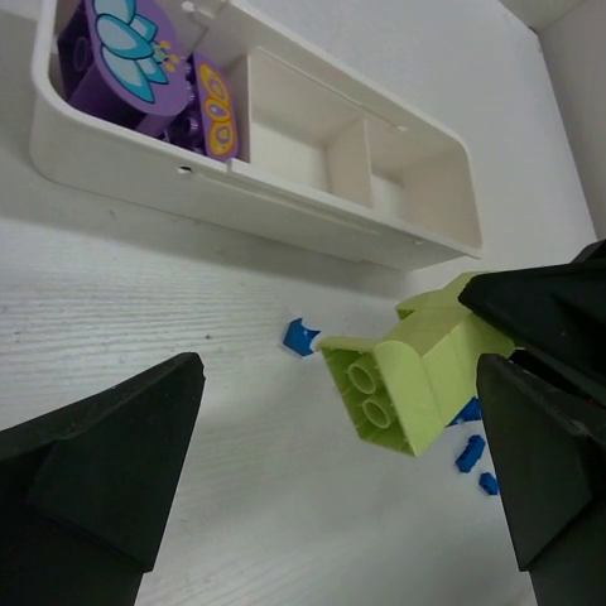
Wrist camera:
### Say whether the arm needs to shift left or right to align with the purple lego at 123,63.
left

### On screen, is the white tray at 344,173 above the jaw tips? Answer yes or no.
yes

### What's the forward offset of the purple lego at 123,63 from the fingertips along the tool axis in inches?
4.4

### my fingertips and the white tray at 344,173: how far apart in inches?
8.1

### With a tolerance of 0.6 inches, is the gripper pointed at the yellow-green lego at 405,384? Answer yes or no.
no

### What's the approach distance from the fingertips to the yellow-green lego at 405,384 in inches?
0.4

